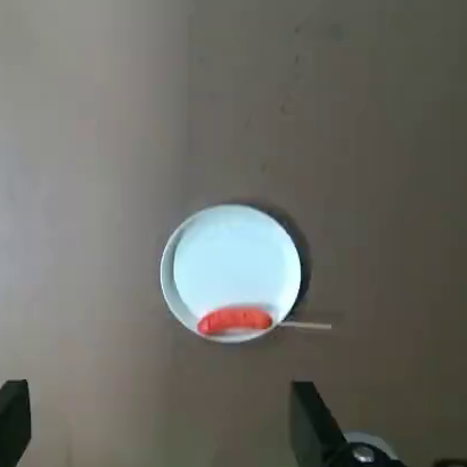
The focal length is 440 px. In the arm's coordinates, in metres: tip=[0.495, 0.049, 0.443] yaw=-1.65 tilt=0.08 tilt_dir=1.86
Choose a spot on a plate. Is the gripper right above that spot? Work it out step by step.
Plate: pixel (232, 264)
Going straight down, the gripper lands at: (206, 224)
Error right in the image ≈ 0.034 m
Error up in the image ≈ -0.054 m
Image right, in the arm's axes = (cos(yaw), sin(yaw)) = (cos(-1.65), sin(-1.65)) = (-0.079, -0.997)
Image up, in the arm's axes = (-sin(yaw), cos(yaw)) = (0.997, -0.079)
Move = error right × image right + error up × image up = 0.034 × (-0.079, -0.997) + (-0.054) × (0.997, -0.079) = (-0.057, -0.030) m
Goal = tip + move = (0.495, 0.049) + (-0.057, -0.030) = (0.438, 0.019) m
Distance to move = √((-0.057)² + (-0.030)²) = 0.064 m
Lined up (within 0.02 m)? 0.064 ≥ 0.02, so no
